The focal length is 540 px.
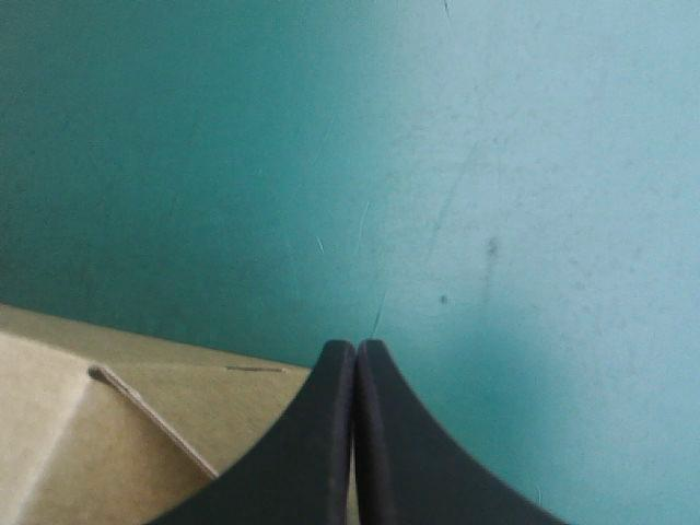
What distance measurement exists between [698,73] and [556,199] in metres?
0.096

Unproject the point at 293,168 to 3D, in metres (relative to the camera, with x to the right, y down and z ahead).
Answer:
(-0.034, -0.042, 0.331)

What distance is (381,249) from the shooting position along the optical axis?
307 mm

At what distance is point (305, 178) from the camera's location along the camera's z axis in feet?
1.075

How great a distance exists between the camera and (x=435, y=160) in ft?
1.012

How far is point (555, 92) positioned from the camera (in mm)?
298

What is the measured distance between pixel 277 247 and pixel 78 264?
14.0 centimetres

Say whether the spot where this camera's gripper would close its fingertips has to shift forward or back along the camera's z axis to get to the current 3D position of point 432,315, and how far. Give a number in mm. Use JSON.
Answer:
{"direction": "forward", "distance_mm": 171}

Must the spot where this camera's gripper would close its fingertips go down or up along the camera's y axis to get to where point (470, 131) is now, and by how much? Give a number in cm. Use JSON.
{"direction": "up", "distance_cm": 9.2}

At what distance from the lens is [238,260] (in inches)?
12.95

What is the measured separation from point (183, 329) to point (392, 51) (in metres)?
0.211

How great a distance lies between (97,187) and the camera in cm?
36.5

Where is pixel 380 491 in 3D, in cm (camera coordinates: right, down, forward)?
(0.4, 3.2, 6.7)

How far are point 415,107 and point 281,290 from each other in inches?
5.24

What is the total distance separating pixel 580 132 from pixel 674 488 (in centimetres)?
17.8

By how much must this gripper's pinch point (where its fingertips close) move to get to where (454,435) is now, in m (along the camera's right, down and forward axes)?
(0.053, 0.070, 0.156)

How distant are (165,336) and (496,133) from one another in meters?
0.230

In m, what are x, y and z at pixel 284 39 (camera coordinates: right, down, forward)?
(-0.041, -0.127, 0.349)

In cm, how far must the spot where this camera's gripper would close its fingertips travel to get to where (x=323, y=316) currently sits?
18.8

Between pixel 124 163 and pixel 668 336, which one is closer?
pixel 668 336

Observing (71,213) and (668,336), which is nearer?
(668,336)

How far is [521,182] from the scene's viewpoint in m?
0.294

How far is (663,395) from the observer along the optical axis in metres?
0.258

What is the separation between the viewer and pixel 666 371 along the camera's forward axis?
259 millimetres
